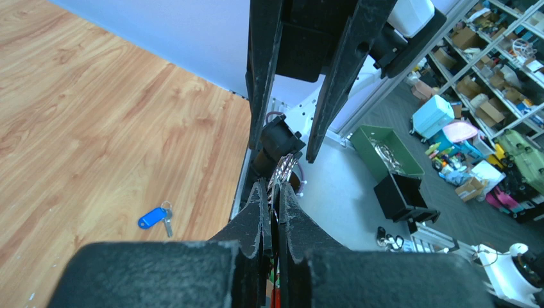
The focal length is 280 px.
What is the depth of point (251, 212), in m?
0.102
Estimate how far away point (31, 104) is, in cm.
47.6
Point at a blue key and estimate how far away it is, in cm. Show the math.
Location: (155, 215)
Edge pixels: (140, 226), (164, 210)
Apparent span = √((164 - 140)² + (226 - 210)²) = 29 px
True span ≈ 4.4 cm
Distance = focal length × true span / apparent span = 280 × 4.4 / 29 = 42.5 cm
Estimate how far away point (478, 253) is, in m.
0.821
